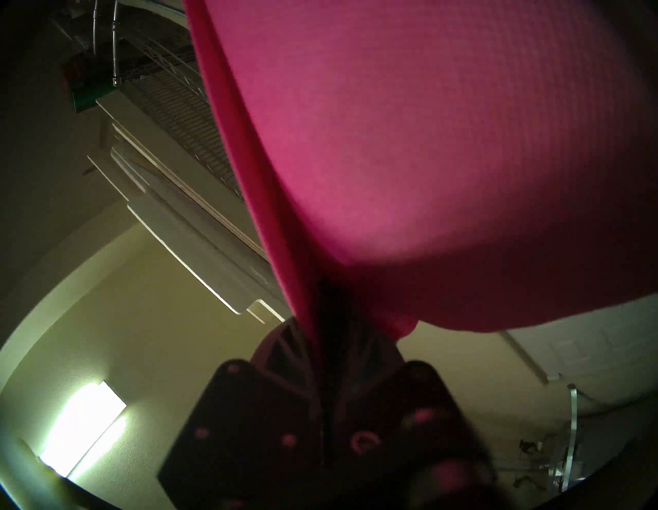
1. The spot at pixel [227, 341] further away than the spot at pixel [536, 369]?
yes
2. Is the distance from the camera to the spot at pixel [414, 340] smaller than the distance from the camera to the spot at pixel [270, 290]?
no
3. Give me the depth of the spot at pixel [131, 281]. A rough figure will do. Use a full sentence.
As far as I can tell, the spot at pixel [131, 281] is 158 centimeters from the camera.
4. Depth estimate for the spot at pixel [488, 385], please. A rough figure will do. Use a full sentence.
The camera is separated from the spot at pixel [488, 385] by 152 centimeters.
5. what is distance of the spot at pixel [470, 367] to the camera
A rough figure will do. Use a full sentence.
From where the picture was taken, the spot at pixel [470, 367] is about 151 centimeters away.
